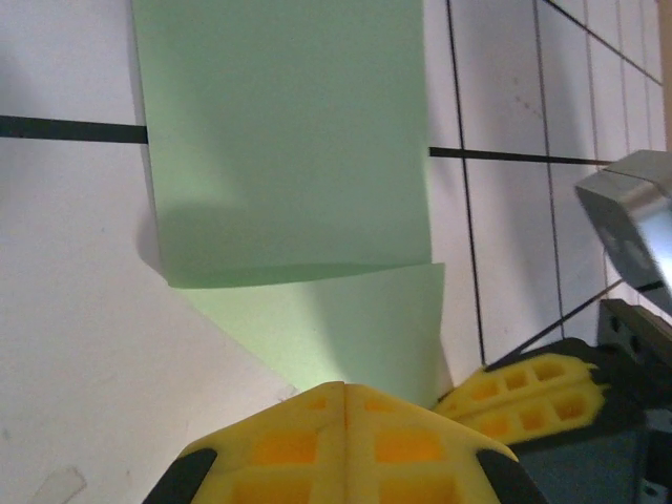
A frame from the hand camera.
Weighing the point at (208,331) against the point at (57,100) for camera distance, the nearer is the point at (57,100).
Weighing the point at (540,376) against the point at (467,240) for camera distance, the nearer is the point at (540,376).
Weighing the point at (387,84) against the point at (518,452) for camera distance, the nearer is the point at (518,452).
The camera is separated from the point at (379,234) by 6 in.
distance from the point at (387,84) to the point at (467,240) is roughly 3 in
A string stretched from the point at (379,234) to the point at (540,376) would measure 3 in.
